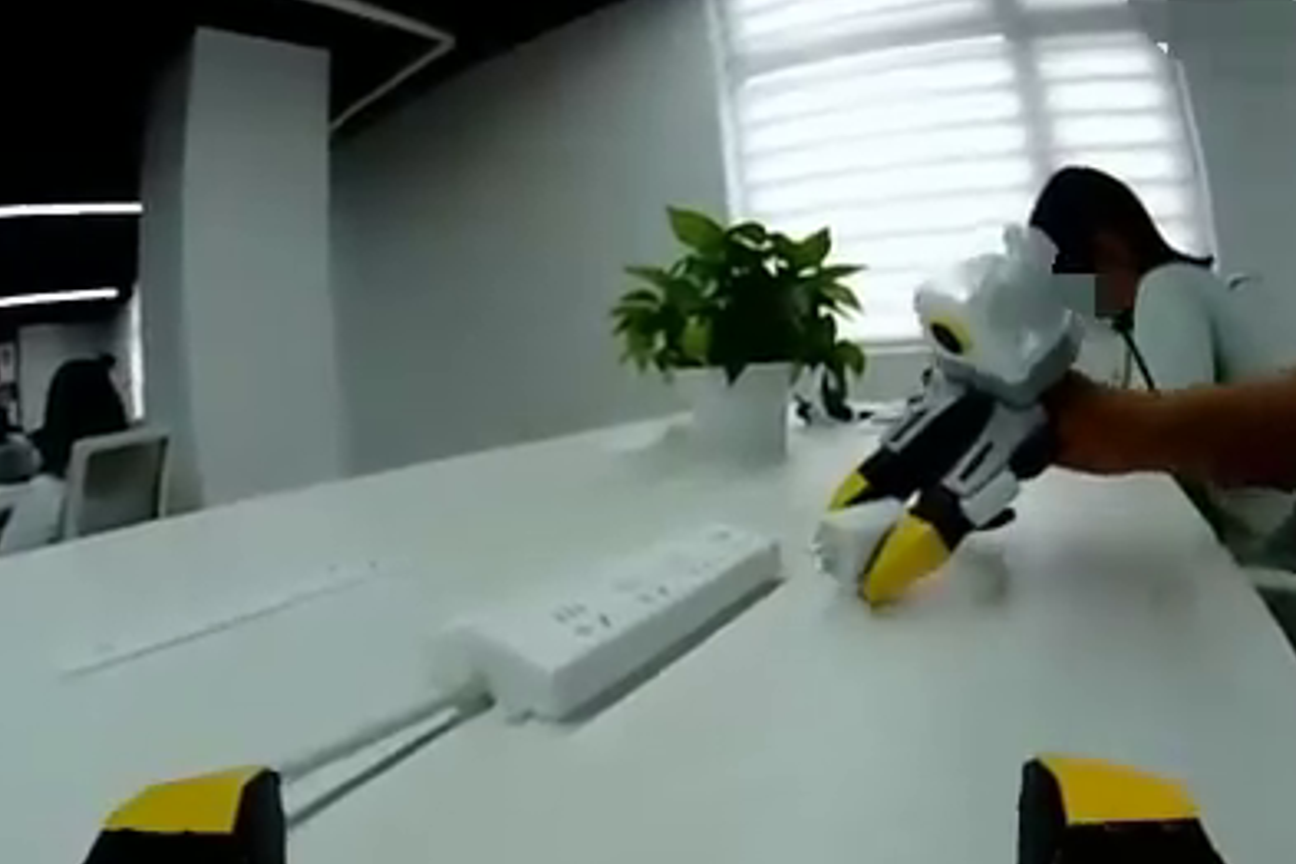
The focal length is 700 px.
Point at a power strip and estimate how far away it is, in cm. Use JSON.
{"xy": [575, 644], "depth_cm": 27.8}
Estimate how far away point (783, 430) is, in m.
0.99
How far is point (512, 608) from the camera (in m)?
0.31
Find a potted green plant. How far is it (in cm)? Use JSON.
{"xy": [750, 301], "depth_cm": 91.7}
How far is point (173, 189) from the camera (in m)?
2.43
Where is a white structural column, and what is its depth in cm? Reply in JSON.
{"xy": [245, 390], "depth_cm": 275.6}
